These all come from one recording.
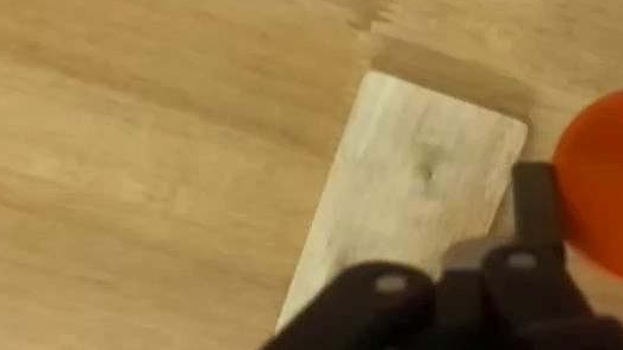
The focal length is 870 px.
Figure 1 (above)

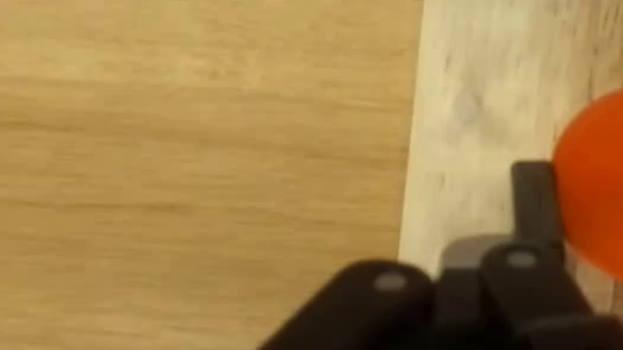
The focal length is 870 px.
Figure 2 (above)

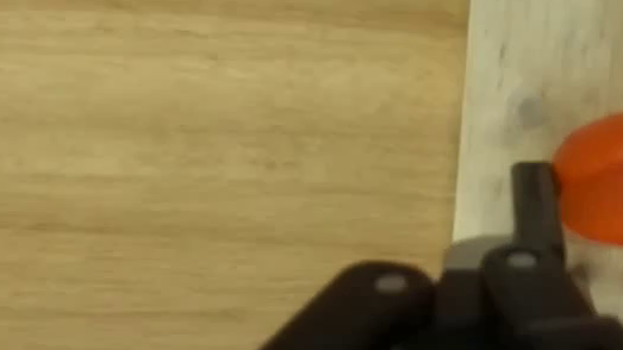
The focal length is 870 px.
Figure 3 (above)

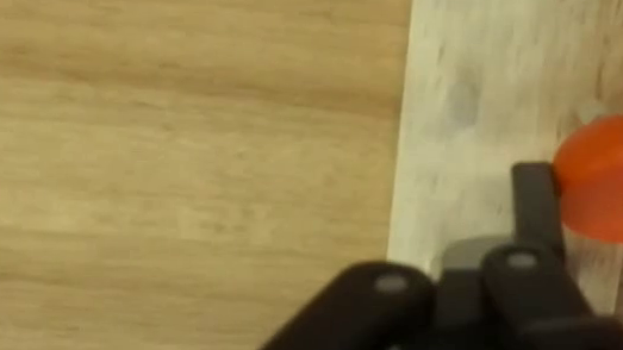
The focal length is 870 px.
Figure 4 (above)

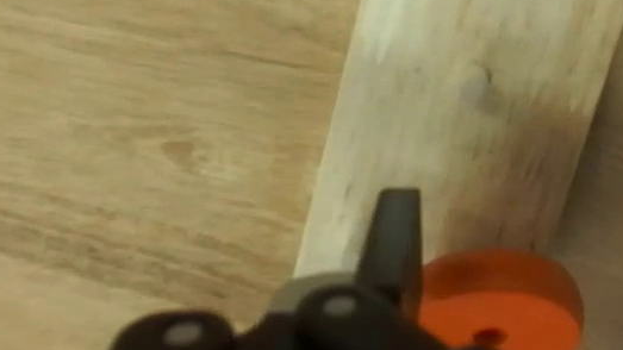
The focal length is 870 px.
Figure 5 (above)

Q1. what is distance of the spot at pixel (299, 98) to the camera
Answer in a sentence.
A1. The z-distance from the camera to the spot at pixel (299, 98) is 0.199 meters.

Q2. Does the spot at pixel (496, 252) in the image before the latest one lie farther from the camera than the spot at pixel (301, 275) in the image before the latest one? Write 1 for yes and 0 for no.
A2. 0

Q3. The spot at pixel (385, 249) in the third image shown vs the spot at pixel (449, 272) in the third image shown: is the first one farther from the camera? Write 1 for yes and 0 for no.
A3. 1

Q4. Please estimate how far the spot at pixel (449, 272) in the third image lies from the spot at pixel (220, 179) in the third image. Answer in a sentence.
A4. Taking depth into account, the spot at pixel (449, 272) in the third image and the spot at pixel (220, 179) in the third image are 0.081 meters apart.

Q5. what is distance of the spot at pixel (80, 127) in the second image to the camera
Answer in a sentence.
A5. The spot at pixel (80, 127) in the second image appears at a camera distance of 0.237 meters.

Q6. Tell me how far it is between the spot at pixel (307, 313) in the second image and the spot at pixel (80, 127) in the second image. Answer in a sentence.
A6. Going straight from the spot at pixel (307, 313) in the second image to the spot at pixel (80, 127) in the second image covers 0.138 meters.

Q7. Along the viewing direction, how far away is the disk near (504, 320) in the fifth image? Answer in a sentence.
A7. The disk near (504, 320) in the fifth image appears at a camera distance of 0.167 meters.

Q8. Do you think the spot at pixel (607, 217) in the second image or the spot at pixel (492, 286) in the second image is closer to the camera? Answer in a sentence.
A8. Depth-wise, of the spot at pixel (607, 217) in the second image and the spot at pixel (492, 286) in the second image, the nearer is the spot at pixel (492, 286) in the second image.

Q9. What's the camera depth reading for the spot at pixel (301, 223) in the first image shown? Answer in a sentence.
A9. The z-distance from the camera to the spot at pixel (301, 223) in the first image shown is 0.297 meters.

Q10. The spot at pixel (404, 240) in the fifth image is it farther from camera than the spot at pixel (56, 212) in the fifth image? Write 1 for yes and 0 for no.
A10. 0

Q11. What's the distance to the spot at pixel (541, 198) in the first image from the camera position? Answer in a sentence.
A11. From the lens, the spot at pixel (541, 198) in the first image is about 0.144 meters away.

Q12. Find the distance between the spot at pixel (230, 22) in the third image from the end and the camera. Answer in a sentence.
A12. The camera depth at the spot at pixel (230, 22) in the third image from the end is 0.192 meters.

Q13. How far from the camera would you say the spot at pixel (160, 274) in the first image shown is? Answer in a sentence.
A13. The depth of the spot at pixel (160, 274) in the first image shown is 0.310 meters.

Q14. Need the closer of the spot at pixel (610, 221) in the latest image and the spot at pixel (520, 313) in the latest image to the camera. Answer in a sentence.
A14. Comparing the spot at pixel (610, 221) in the latest image with the spot at pixel (520, 313) in the latest image, the nearer to the camera is the spot at pixel (520, 313) in the latest image.

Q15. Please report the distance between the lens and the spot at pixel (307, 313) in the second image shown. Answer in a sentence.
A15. Judging by eye, the spot at pixel (307, 313) in the second image shown is 0.115 meters from the camera.

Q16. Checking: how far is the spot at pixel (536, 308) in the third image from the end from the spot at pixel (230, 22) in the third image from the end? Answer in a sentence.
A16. The vector from the spot at pixel (536, 308) in the third image from the end to the spot at pixel (230, 22) in the third image from the end has a length of 0.106 meters.

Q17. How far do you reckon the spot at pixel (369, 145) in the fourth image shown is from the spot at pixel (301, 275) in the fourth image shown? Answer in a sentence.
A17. The straight-line distance between the spot at pixel (369, 145) in the fourth image shown and the spot at pixel (301, 275) in the fourth image shown is 0.036 meters.

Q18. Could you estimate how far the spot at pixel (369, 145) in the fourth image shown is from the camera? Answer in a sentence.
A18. The distance between the camera and the spot at pixel (369, 145) in the fourth image shown comes out to 0.204 meters.

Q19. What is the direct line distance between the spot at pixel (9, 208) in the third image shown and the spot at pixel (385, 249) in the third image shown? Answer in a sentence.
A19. Measured point to point, the spot at pixel (9, 208) in the third image shown and the spot at pixel (385, 249) in the third image shown are 0.082 meters apart.

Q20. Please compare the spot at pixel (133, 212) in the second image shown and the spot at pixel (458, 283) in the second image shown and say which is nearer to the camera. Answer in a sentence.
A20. Weighing the spot at pixel (133, 212) in the second image shown against the spot at pixel (458, 283) in the second image shown for camera distance, the nearer is the spot at pixel (458, 283) in the second image shown.

